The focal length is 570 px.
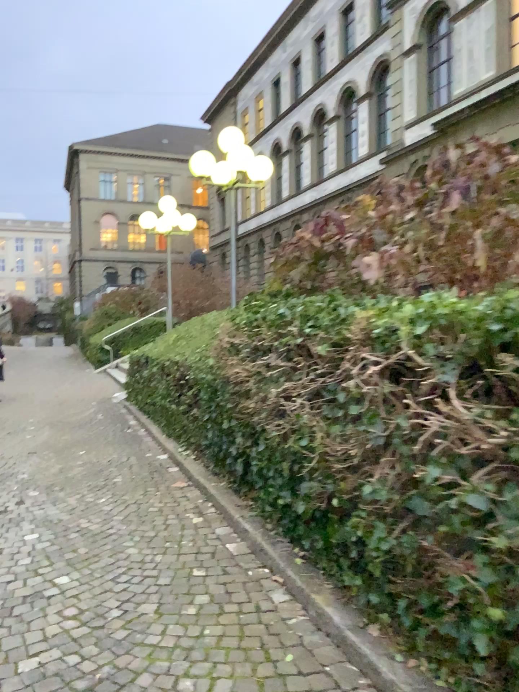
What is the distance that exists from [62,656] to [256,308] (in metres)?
2.61

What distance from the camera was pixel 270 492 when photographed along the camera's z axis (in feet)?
12.1

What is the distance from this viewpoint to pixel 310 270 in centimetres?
442

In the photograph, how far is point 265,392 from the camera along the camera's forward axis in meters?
4.00

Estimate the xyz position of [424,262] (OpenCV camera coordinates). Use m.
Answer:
(1.07, -0.49, 3.69)

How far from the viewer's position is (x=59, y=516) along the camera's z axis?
14.1 ft

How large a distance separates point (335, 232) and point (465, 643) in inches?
103

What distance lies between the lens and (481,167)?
3639mm

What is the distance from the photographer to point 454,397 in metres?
2.34

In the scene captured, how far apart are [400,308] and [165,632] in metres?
1.86

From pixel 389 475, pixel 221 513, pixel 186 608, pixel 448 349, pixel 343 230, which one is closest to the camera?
pixel 448 349

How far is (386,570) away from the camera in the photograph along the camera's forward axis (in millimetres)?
2574

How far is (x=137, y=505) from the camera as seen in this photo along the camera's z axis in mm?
4488

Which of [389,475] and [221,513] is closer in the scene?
[389,475]

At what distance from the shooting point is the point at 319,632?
2646mm

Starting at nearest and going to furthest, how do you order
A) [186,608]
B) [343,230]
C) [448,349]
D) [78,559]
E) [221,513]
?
1. [448,349]
2. [186,608]
3. [78,559]
4. [343,230]
5. [221,513]

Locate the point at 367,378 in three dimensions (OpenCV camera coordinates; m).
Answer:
(0.50, 0.18, 2.61)

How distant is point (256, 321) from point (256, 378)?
419mm

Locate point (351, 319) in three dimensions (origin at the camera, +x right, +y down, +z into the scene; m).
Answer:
(0.49, -0.10, 3.01)

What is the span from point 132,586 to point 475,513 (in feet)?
6.50

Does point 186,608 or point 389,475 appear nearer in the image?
point 389,475

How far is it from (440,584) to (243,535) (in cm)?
183

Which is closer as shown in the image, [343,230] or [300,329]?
[300,329]
